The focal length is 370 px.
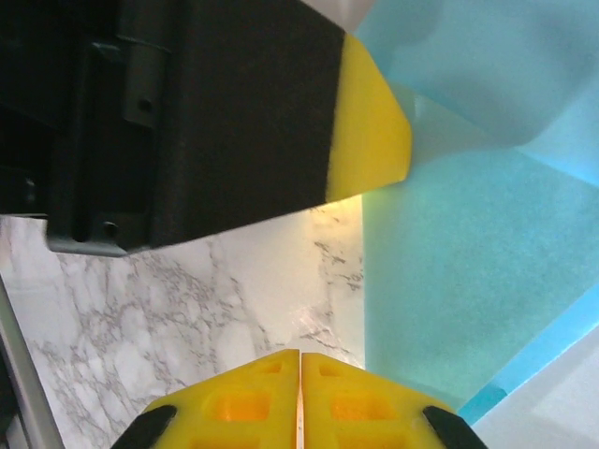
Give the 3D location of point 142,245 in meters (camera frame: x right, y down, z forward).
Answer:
(-0.031, 0.004, 0.074)

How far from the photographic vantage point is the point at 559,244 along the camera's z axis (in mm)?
86

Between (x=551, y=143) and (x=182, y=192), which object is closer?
(x=182, y=192)

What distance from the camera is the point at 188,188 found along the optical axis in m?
0.068

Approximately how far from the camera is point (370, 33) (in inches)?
4.61

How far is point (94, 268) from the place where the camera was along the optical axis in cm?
20.4

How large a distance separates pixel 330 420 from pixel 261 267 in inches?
3.17

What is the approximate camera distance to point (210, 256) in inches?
5.99

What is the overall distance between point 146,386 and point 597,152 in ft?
0.619

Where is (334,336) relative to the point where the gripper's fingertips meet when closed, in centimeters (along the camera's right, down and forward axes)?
(1.1, -0.1, 2.5)

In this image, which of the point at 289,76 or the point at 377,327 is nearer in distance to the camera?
the point at 289,76

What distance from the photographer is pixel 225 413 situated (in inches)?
2.83

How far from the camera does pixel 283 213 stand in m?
0.074

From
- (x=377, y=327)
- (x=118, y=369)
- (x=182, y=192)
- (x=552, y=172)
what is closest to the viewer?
(x=182, y=192)

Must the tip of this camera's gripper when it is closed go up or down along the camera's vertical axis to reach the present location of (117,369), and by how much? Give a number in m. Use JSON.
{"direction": "down", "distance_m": 0.036}

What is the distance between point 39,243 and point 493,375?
272 millimetres

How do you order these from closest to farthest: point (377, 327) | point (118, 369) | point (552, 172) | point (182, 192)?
1. point (182, 192)
2. point (552, 172)
3. point (377, 327)
4. point (118, 369)

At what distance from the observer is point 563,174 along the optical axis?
0.284 feet

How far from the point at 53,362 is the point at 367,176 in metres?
0.238

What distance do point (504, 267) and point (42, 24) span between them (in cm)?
10.9

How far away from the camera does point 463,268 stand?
0.321 ft

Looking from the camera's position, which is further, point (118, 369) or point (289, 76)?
point (118, 369)

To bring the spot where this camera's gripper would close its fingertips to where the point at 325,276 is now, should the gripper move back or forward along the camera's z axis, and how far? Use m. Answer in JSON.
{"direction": "forward", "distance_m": 0.028}

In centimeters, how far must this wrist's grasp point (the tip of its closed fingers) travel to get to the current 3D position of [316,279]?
3.6

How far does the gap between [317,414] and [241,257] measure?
0.087 metres

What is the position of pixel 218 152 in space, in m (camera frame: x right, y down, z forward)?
(-0.015, -0.014, 0.069)

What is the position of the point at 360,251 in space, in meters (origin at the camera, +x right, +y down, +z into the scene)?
(0.019, 0.007, 0.115)
